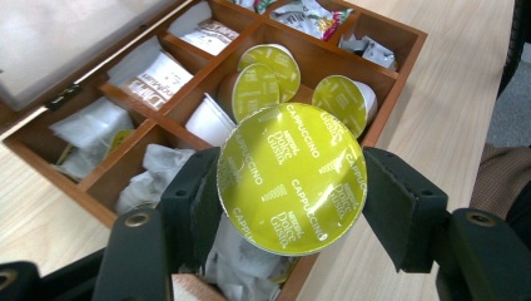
[request] Please work out how wide the lime-green foil-topped coffee capsule at [292, 171] is. In centimeters, please. A rough figure will do. Tell me briefly.
[reply] Probably around 5 cm.
[request] Tell which is farther away: the lime-green foil-topped coffee capsule at [292, 171] or the box at [323, 59]. Tell me briefly.
[reply] The more distant is the box.
